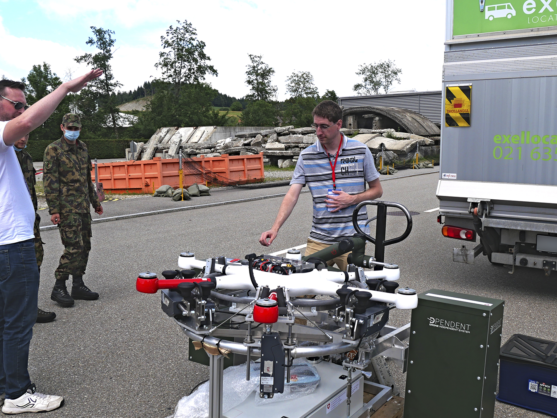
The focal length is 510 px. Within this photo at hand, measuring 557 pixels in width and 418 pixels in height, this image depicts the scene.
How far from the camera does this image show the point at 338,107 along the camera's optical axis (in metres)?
3.94

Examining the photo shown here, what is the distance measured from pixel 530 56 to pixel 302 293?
4.26 metres

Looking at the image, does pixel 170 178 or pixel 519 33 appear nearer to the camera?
pixel 519 33

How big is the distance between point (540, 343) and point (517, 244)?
7.29 feet

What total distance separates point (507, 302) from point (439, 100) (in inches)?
1903

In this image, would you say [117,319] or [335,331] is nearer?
[335,331]

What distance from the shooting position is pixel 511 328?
192 inches

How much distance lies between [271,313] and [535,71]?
4580 millimetres

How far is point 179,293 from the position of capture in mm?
2862

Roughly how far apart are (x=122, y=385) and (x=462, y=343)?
254 cm

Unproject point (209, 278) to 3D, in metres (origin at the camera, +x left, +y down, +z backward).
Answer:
(0.39, 0.39, -2.91)

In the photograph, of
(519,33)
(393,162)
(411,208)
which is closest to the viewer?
(519,33)

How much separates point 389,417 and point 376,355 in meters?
0.54

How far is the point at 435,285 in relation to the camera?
21.1 ft

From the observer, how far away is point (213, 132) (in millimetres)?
38211

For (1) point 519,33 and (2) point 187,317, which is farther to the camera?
(1) point 519,33

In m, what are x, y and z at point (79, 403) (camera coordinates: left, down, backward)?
(1.40, 1.37, -3.69)

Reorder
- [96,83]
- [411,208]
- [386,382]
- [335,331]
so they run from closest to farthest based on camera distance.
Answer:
[335,331]
[386,382]
[411,208]
[96,83]

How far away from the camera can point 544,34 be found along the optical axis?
5235 mm

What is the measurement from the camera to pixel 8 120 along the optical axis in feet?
12.1

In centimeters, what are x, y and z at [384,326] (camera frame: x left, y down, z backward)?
(-66, 73, -313)

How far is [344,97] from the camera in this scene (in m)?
55.6

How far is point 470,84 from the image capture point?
570 cm
